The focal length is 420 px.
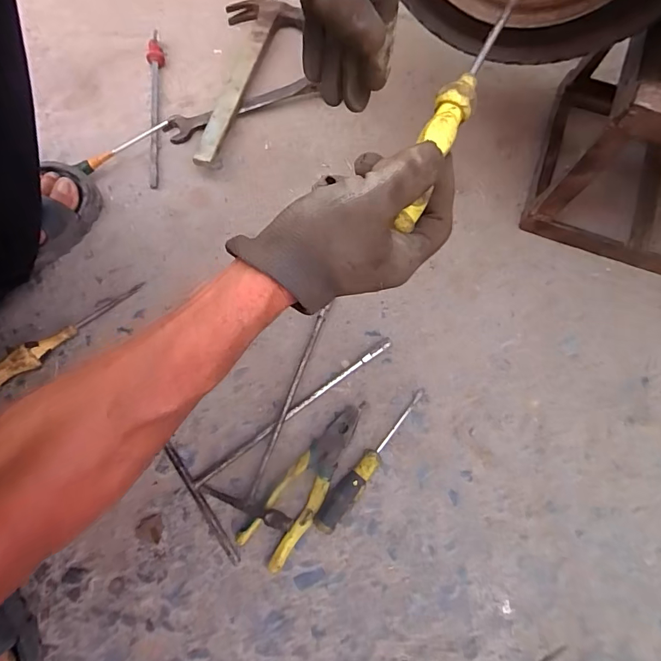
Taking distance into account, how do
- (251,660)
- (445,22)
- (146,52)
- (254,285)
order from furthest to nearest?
(146,52)
(445,22)
(251,660)
(254,285)

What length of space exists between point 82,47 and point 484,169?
657 mm

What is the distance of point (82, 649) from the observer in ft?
1.434

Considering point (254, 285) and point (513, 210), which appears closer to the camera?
point (254, 285)

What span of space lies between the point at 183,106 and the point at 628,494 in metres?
0.792

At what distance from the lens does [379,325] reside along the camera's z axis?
53.5cm

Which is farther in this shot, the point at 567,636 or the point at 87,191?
the point at 87,191

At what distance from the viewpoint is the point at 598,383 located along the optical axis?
0.523 m

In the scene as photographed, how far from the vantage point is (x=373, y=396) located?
514mm

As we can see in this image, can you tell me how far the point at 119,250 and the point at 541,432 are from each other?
1.927 ft

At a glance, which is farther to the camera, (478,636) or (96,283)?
(96,283)

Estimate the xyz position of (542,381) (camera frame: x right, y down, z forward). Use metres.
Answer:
(0.264, 0.063, 0.522)

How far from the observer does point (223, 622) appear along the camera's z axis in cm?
44.2

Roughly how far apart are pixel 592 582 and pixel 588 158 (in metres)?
0.460

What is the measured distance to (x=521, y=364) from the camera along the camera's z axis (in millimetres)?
528

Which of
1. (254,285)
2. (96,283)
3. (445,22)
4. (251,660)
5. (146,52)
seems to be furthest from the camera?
(146,52)

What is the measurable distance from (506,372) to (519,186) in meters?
0.281

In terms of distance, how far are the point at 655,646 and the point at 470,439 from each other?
0.911ft

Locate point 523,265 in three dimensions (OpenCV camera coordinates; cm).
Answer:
(26.1, -8.8, 57.0)

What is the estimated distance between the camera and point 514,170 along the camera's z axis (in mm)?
617

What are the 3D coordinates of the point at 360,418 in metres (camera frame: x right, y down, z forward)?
(0.037, 0.106, 0.507)

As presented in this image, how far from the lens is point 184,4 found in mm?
688

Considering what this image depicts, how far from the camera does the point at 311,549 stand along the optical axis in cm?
46.0
